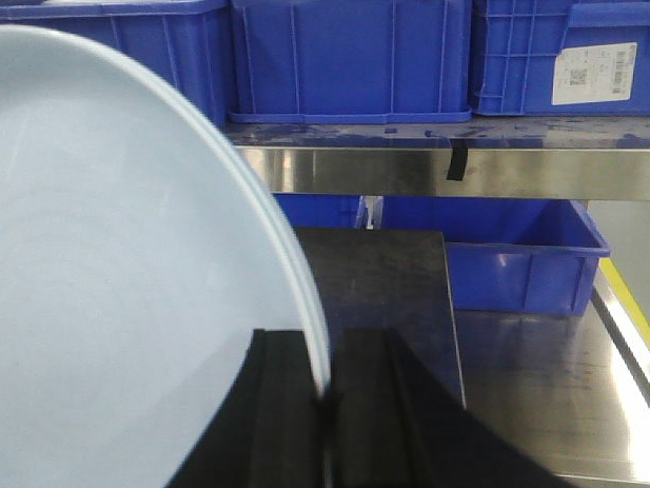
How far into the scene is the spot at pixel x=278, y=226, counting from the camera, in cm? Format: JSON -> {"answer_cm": 11.0}
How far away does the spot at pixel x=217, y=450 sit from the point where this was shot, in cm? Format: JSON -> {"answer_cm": 7.9}
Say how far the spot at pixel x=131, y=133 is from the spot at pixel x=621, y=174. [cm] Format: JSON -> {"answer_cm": 55.6}
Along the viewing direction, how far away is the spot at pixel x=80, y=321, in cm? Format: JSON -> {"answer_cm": 16.7}
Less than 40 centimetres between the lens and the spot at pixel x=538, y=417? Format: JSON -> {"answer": false}
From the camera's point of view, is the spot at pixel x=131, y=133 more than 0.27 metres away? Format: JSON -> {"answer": false}
